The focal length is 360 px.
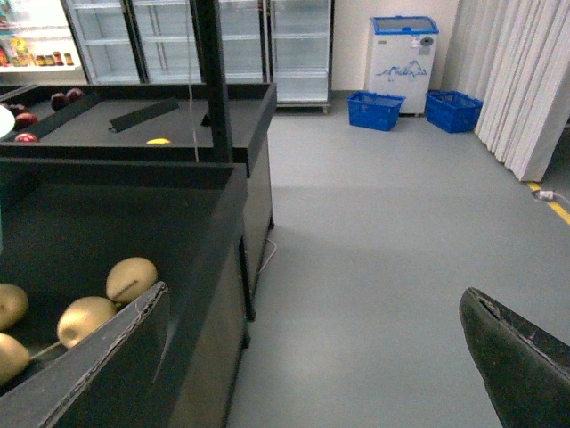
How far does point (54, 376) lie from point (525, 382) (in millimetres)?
96

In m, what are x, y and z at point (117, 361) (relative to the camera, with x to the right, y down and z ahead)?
(-0.035, 0.030, 0.073)

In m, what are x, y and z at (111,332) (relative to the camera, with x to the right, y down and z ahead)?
(-0.038, 0.025, 0.076)

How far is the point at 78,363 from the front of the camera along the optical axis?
0.223ft

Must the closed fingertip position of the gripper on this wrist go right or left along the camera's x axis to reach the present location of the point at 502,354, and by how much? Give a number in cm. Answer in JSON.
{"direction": "right", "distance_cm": 4.3}

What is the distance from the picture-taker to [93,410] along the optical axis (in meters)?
0.07

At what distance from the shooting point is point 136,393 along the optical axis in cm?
8.2

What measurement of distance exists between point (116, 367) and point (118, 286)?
2.064 ft

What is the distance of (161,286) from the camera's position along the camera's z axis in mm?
95

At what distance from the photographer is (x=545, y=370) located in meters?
0.07

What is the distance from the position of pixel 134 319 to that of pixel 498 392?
0.09 meters

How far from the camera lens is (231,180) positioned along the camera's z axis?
2.769 feet

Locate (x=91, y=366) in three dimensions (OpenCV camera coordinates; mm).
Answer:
(-37, 28, 67)

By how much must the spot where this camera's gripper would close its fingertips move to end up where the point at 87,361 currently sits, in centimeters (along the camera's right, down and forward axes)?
(-4.6, 0.5, -3.2)

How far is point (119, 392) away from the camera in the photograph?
0.07 m

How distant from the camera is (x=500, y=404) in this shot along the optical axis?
8.4cm

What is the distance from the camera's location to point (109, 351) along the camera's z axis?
0.07m

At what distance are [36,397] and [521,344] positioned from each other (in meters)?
0.10

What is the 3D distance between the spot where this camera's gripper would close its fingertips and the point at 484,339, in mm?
45

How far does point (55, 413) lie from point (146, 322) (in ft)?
0.09
